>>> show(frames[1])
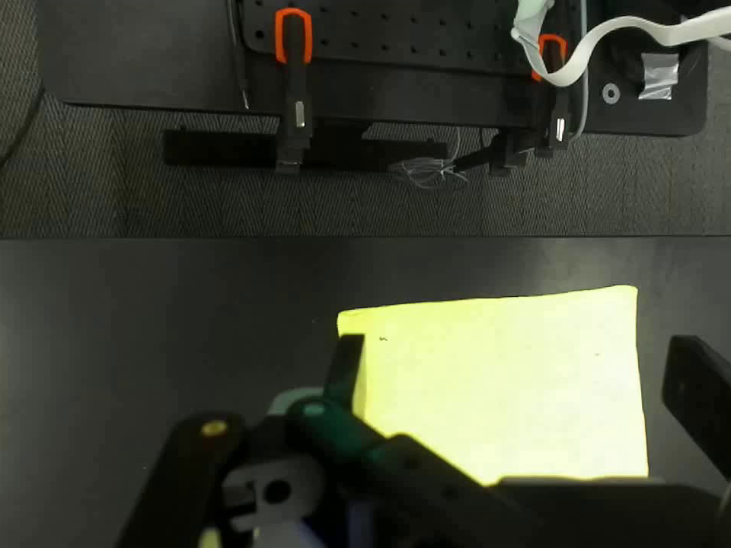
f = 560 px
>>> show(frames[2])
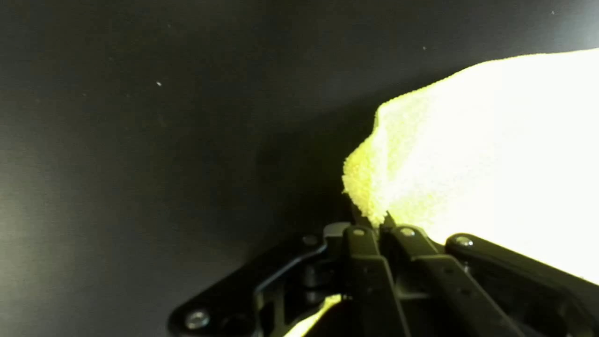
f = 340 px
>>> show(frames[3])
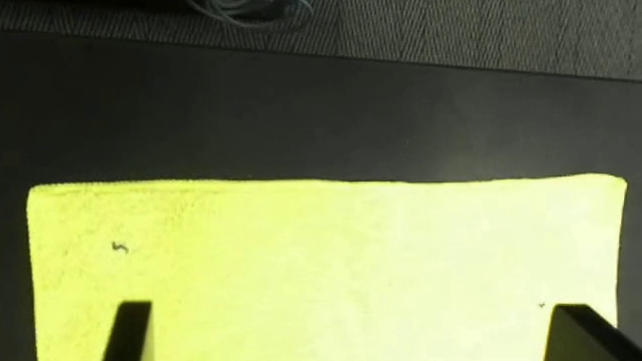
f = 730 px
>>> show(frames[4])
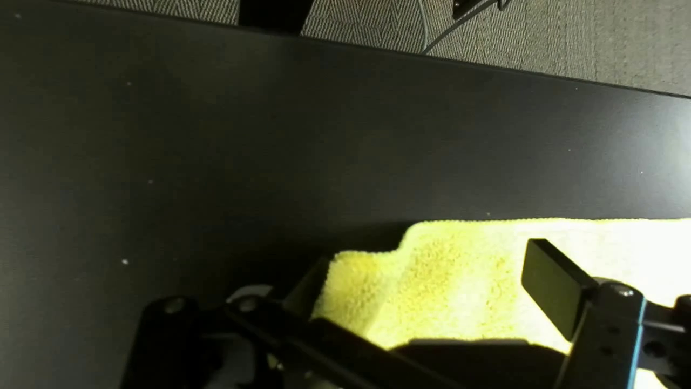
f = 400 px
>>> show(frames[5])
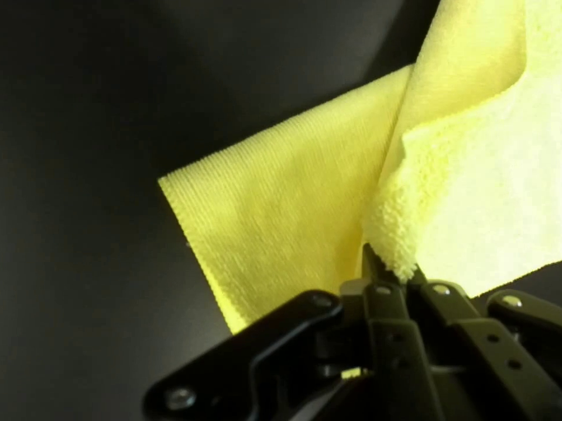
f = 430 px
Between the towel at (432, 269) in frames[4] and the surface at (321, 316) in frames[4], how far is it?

roughly 7.9 centimeters

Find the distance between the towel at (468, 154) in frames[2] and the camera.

18.9 centimeters from the camera.

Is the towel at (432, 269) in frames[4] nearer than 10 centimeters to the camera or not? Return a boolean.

False

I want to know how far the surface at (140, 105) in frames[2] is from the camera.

I'd say 16.2 centimeters.

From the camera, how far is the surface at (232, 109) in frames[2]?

Around 17.3 centimeters.

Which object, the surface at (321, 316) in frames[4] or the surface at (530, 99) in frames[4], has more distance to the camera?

That would be the surface at (530, 99) in frames[4].

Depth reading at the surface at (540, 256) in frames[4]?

Its depth is about 13.7 centimeters.

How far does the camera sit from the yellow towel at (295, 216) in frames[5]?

That's 19.7 centimeters.

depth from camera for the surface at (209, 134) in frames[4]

Looks like 14.1 centimeters.

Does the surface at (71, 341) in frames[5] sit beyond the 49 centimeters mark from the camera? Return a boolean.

False

